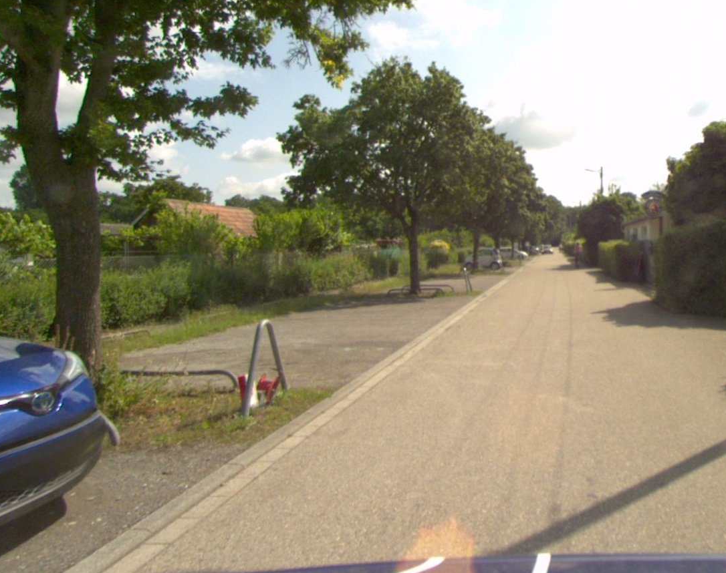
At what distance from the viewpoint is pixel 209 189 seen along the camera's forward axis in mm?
29910

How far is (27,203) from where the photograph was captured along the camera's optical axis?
22.0 ft

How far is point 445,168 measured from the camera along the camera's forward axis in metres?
19.0

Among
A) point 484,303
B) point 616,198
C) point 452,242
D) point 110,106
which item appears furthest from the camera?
point 452,242

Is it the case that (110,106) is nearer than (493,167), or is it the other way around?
(110,106)

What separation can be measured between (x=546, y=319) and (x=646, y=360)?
5.14m

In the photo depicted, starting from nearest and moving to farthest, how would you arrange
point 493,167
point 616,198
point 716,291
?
1. point 716,291
2. point 493,167
3. point 616,198

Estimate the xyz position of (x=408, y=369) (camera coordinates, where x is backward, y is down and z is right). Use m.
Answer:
(-8.88, 1.18, 0.72)

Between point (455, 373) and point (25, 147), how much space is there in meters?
5.07

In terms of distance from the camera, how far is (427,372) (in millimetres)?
8429

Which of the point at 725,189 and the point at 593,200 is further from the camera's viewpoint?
the point at 593,200

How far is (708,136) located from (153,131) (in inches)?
434

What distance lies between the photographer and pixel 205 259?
21.0m

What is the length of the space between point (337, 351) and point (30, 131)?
5.50 meters

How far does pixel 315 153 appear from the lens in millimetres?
21827

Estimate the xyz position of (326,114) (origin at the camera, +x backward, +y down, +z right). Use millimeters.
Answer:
(-20305, -5481, -932)

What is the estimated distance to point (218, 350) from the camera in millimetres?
11621

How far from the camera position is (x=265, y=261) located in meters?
24.2

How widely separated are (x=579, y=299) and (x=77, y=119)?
550 inches

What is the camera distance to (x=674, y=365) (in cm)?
741

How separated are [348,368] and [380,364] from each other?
48 cm

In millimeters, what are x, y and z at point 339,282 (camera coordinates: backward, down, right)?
(-26436, -202, -641)

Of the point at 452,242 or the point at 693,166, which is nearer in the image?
the point at 693,166
